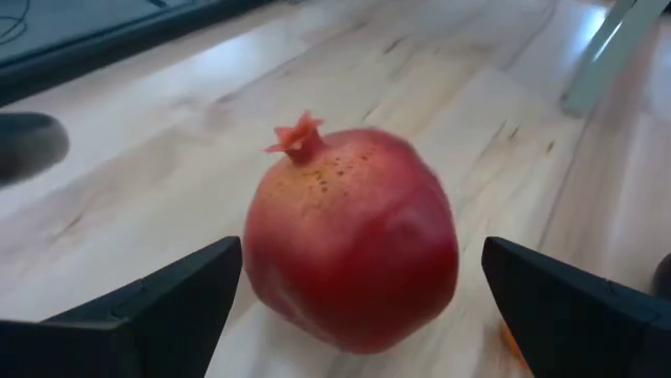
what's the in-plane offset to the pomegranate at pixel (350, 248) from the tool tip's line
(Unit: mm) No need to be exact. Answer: left by 6, up by 9
